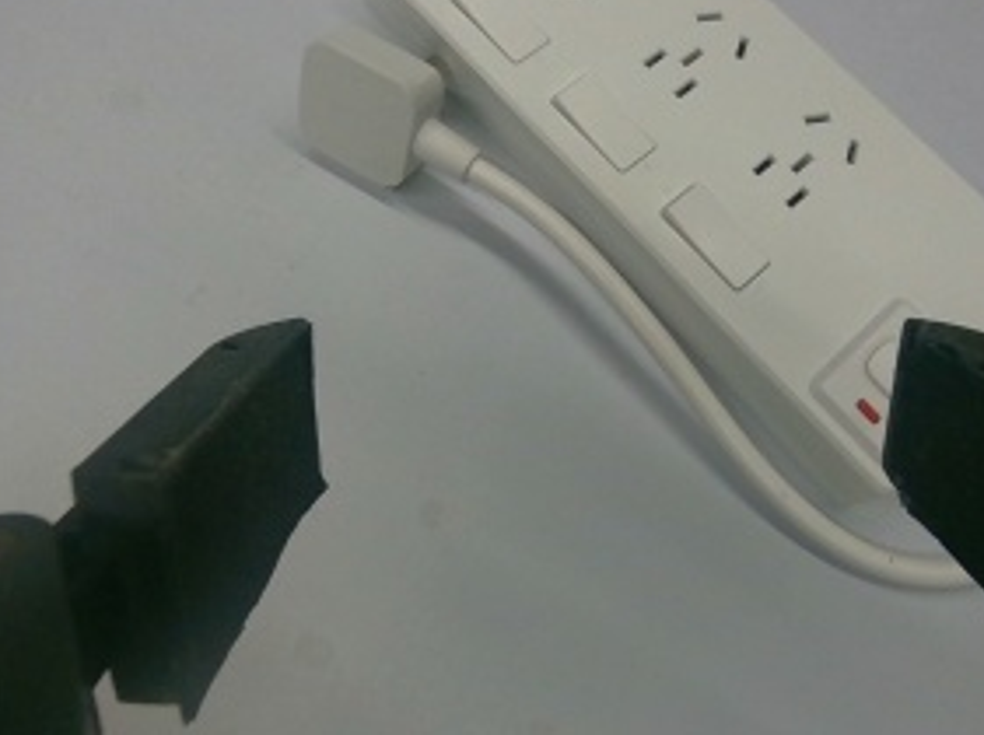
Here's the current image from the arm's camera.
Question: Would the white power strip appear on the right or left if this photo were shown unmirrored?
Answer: Right

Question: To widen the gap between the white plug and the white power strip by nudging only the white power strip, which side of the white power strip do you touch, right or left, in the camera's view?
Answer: Left

